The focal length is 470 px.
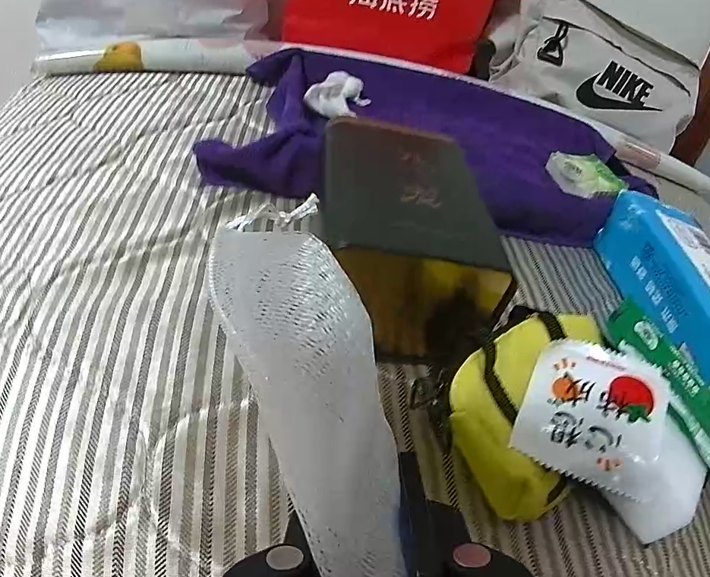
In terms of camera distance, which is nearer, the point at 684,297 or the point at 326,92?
the point at 684,297

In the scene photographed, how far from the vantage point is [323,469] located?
0.243 ft

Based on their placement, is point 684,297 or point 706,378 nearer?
point 706,378

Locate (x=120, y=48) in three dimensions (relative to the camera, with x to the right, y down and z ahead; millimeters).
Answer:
(-230, -244, 375)

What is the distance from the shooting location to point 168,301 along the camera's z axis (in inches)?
8.27

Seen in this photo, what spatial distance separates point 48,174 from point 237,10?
0.269m

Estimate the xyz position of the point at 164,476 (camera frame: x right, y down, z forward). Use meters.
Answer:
(-0.071, 0.067, 0.151)

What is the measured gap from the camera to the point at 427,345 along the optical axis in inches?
8.09

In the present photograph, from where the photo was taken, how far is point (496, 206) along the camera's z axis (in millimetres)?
295

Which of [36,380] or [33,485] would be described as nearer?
[33,485]

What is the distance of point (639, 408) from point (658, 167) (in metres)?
0.519

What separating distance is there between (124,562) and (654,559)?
227mm

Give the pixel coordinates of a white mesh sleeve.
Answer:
[304,373]

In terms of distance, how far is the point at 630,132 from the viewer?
0.520m

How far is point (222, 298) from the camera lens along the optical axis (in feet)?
0.326

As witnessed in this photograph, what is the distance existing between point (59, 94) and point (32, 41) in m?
0.230

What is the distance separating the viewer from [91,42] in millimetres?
372

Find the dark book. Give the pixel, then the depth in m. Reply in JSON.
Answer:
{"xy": [411, 207], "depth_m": 0.189}

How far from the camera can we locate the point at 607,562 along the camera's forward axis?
155mm
